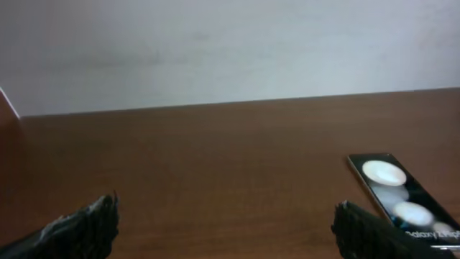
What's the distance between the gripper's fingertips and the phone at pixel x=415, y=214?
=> about 0.302 meters
